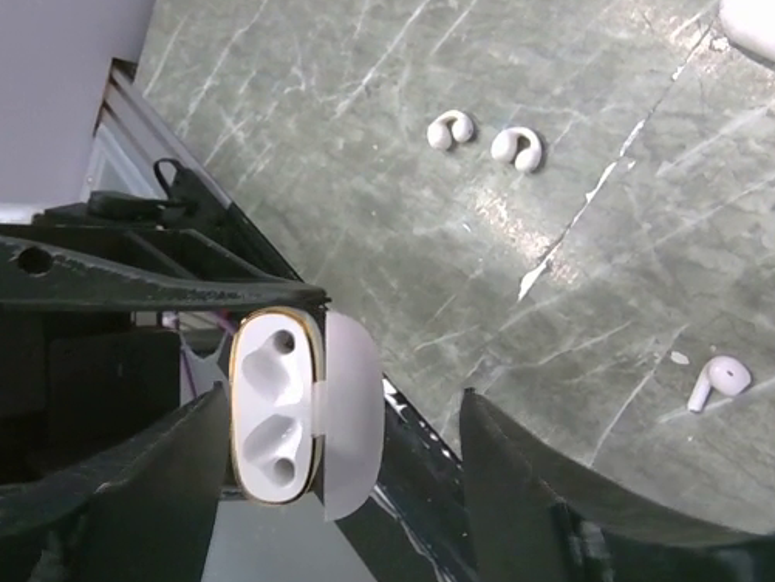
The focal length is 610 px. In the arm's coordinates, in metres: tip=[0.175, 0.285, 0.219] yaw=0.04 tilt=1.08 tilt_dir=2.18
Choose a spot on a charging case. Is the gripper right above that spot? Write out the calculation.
Charging case: at (307, 390)
Going straight down, the gripper lands at: (342, 404)
Error right in the picture ~ -0.008 m
Error up in the picture ~ 0.003 m
Picture right, in the arm's axes = (cos(yaw), sin(yaw)) = (cos(0.04), sin(0.04)) = (0.999, 0.040)
Picture up, in the arm's axes = (-sin(yaw), cos(yaw)) = (-0.040, 0.999)
Move = error right * picture right + error up * picture up = -0.008 * (0.999, 0.040) + 0.003 * (-0.040, 0.999) = (-0.008, 0.003) m
New position = tip + move = (0.175, 0.285) + (-0.008, 0.003) = (0.167, 0.288) m
Length of the move = sqrt((-0.008)**2 + 0.003**2) = 0.009 m
Lined up (within 0.02 m)? 0.009 < 0.02, so yes
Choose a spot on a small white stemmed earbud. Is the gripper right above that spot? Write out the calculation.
Small white stemmed earbud: at (726, 375)
Going straight down, the gripper lands at: (342, 404)
Error right in the picture ~ 0.032 m
Error up in the picture ~ -0.006 m (as if seen from straight overhead; perspective puts the point's pixel above the landing spot)
Picture right, in the arm's axes = (cos(yaw), sin(yaw)) = (cos(0.04), sin(0.04)) = (0.999, 0.040)
Picture up, in the arm's axes = (-sin(yaw), cos(yaw)) = (-0.040, 0.999)
Move = error right * picture right + error up * picture up = 0.032 * (0.999, 0.040) + (-0.006) * (-0.040, 0.999) = (0.032, -0.005) m
New position = tip + move = (0.175, 0.285) + (0.032, -0.005) = (0.207, 0.280) m
Length of the move = sqrt(0.032**2 + (-0.005)**2) = 0.032 m
Lined up (within 0.02 m)? 0.032 >= 0.02, so no
